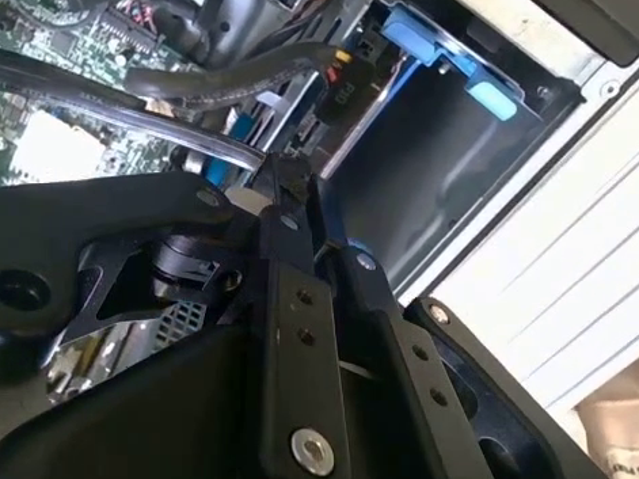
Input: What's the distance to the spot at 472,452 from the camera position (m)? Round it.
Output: ~0.08 m
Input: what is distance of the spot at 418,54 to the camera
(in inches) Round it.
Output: ~6 in
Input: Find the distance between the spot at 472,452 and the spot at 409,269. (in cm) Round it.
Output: ~13 cm
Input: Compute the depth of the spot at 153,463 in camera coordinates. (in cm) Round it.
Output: ~6 cm
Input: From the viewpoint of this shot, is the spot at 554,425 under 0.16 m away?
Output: yes
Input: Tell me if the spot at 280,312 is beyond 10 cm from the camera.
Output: no
